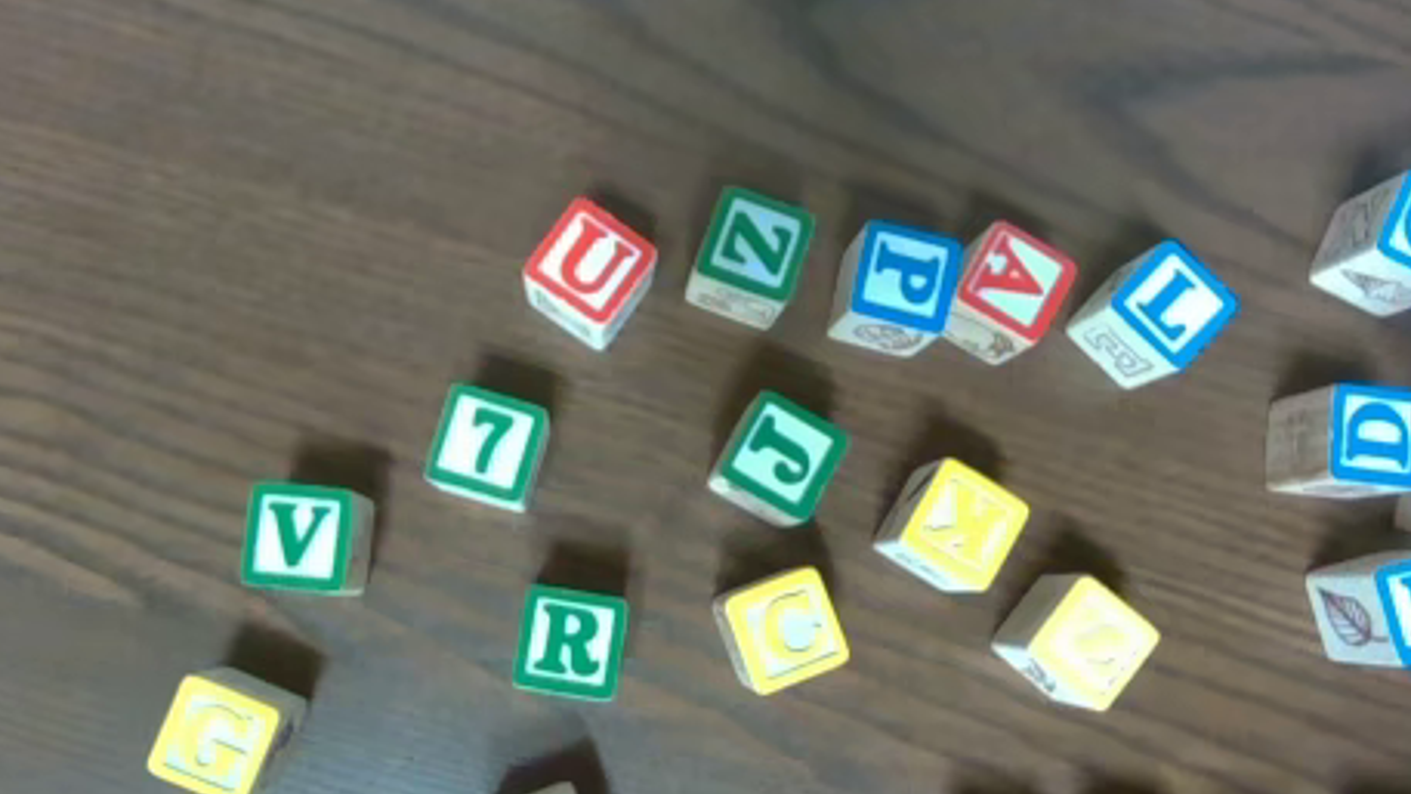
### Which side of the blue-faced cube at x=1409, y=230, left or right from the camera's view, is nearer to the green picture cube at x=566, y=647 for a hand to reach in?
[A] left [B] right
A

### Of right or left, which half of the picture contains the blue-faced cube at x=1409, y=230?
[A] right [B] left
A

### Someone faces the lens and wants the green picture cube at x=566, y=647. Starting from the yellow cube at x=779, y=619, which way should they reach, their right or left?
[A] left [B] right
B

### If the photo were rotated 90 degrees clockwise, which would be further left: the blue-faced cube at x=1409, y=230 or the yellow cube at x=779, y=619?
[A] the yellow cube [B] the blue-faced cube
A

